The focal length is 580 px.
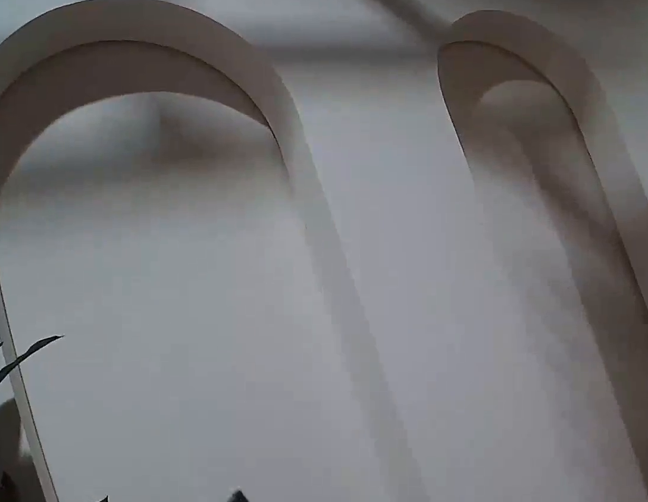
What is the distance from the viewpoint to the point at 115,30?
170.4 cm

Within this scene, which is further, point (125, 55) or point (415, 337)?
point (125, 55)

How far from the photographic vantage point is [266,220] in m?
1.72

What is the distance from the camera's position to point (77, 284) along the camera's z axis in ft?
4.90

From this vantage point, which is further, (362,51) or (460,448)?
(362,51)

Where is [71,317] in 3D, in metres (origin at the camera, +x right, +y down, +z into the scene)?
(-0.614, 0.150, 1.463)

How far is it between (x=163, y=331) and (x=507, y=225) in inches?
47.69

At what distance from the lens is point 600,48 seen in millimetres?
2277

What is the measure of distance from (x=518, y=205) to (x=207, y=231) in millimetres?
1110

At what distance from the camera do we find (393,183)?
65.90 inches

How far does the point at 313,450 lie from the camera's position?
59.72 inches

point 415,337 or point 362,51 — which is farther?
point 362,51

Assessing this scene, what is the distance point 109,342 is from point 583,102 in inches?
76.70

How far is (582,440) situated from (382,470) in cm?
78.4

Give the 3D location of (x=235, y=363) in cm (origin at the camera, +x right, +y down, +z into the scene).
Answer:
(-24.1, 28.3, 154.2)

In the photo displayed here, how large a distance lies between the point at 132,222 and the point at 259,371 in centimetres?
49.9

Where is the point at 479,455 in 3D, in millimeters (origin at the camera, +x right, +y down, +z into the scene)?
(400, 538, 1457)

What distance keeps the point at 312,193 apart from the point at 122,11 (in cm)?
68.9

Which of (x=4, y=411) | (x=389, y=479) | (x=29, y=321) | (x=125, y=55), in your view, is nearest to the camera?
(x=4, y=411)

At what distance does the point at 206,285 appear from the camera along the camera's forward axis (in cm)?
159.3

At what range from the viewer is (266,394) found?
5.029 ft

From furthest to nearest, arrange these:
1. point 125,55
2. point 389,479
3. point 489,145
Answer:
point 489,145 → point 125,55 → point 389,479

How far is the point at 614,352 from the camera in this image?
2009mm
